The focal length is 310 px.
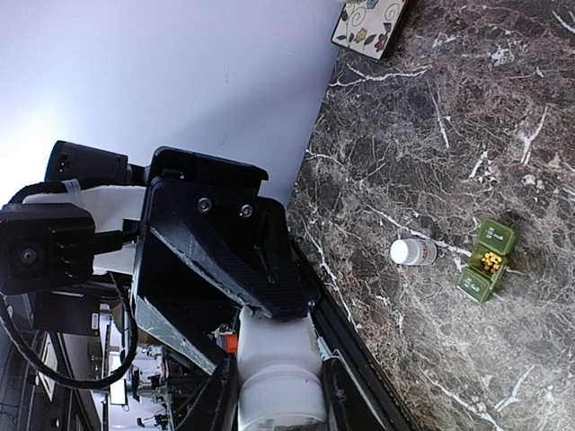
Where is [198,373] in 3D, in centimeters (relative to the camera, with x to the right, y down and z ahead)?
(-95.9, 187.1, 324.6)

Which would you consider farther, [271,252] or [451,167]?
[451,167]

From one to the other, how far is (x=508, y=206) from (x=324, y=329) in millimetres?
396

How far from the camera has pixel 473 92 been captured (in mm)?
313

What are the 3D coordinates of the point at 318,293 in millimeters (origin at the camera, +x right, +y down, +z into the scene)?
(77, 150, 585)

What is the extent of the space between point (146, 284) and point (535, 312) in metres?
0.340

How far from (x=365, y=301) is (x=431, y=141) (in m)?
0.264

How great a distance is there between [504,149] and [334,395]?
33.8cm

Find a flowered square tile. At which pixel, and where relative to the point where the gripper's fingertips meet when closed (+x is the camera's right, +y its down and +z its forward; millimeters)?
[368, 21], offset (173, -428, 403)

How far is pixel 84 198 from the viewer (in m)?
0.128

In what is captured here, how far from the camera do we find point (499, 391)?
0.777ft

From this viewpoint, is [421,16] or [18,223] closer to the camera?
[18,223]

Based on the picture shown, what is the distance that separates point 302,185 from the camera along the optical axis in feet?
2.303

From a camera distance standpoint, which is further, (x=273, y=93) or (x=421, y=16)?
(x=273, y=93)

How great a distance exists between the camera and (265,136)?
70.2 cm

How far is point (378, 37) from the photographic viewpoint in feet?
1.546

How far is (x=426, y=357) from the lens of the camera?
34.1 cm

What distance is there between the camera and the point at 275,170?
746mm
